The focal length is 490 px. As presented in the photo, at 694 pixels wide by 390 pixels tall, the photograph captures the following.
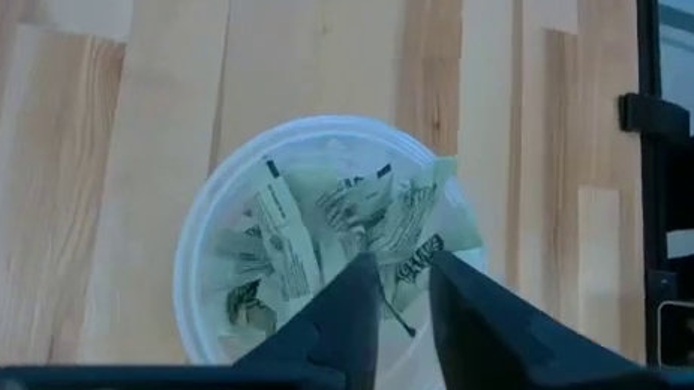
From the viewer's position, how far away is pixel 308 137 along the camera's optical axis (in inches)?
6.44

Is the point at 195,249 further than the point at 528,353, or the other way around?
the point at 195,249

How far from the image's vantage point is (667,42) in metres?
1.52

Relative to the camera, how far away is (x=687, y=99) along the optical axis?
1507 millimetres

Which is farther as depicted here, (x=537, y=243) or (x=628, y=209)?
(x=628, y=209)

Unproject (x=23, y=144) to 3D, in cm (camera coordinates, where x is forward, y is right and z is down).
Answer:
(21.2, -13.9, -2.2)

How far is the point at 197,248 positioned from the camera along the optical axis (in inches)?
5.82

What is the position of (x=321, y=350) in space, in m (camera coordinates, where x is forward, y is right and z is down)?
(0.063, -0.003, 0.020)

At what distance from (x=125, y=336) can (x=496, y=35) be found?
0.857 ft

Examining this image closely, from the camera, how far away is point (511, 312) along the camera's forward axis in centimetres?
7.4

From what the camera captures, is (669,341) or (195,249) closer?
(195,249)

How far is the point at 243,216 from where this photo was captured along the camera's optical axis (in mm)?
170

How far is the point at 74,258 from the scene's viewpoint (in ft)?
0.70

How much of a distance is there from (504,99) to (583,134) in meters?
0.06

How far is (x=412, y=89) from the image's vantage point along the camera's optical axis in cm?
27.3

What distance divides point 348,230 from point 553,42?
0.21 m

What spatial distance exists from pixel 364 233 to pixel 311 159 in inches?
1.39

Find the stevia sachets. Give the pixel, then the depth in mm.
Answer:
[333, 221], 185 mm
